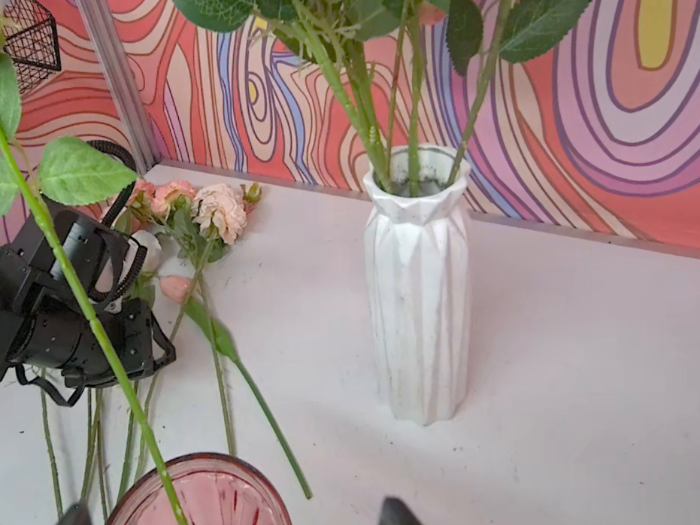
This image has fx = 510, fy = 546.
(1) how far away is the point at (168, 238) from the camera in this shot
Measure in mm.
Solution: About 729 mm from the camera.
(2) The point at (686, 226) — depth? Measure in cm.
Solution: Around 65.9 cm.
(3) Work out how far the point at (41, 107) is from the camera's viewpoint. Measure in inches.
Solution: That's 28.0 in.
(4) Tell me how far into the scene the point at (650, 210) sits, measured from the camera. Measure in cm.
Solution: I'd estimate 66.2 cm.
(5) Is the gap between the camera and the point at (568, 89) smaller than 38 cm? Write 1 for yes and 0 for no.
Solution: 0
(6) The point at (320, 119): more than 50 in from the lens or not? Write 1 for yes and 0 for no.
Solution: 0
